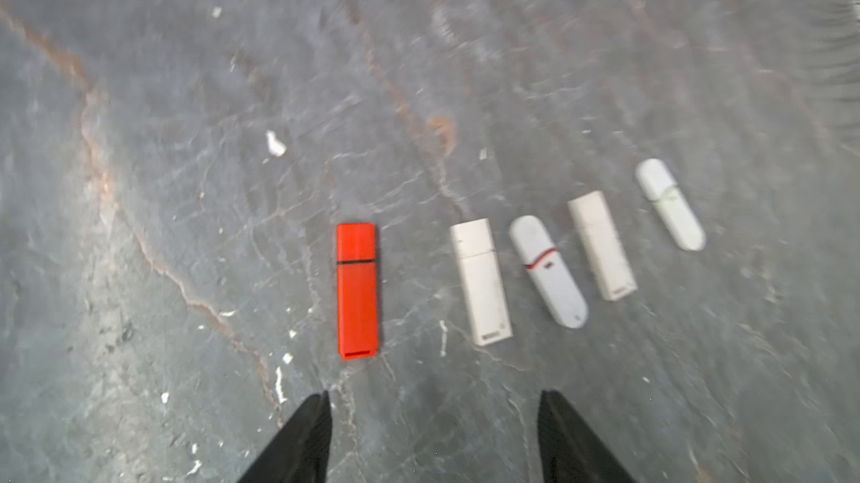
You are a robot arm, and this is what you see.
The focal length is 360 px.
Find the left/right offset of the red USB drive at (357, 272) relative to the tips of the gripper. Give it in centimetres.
left by 3.6
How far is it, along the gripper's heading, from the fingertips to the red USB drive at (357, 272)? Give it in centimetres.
7.0
